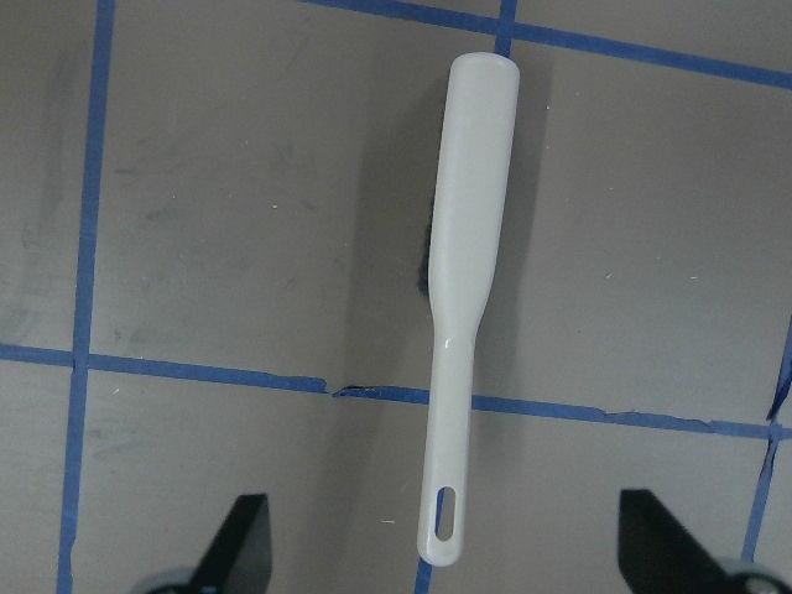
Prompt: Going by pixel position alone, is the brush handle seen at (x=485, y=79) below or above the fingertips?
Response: above

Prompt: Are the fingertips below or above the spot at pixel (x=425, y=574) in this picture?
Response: above

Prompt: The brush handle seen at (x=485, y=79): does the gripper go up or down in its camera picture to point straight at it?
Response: up

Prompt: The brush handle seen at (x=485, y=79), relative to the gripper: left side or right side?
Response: right

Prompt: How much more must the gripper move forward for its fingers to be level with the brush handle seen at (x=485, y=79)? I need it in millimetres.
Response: 161 mm

